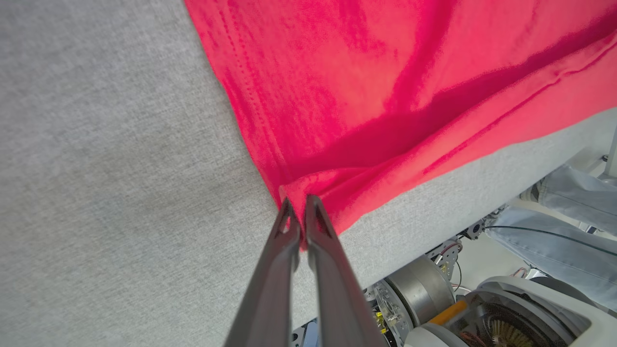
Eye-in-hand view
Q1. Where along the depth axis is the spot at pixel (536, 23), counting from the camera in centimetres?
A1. 15.6 cm

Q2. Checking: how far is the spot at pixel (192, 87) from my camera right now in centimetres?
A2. 10.6 cm

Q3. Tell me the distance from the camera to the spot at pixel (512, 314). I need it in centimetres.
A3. 28.6 cm

